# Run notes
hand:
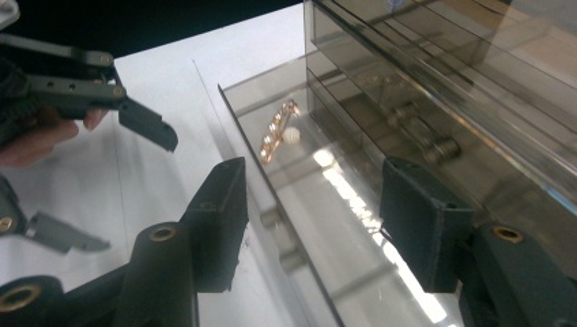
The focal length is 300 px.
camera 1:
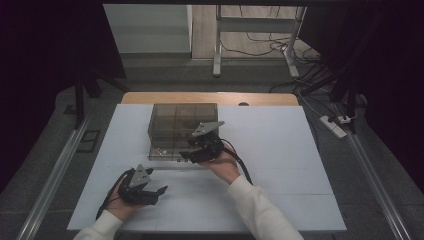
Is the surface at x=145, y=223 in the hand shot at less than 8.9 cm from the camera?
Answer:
nope
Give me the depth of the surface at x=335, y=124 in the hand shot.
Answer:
22.0 cm
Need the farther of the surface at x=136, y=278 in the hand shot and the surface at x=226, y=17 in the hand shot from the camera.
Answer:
the surface at x=226, y=17 in the hand shot
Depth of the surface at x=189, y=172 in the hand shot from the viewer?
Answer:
23.6 cm
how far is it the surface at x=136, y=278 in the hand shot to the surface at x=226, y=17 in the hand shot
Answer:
41.4 cm
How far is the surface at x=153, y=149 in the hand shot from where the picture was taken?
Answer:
25.5 cm
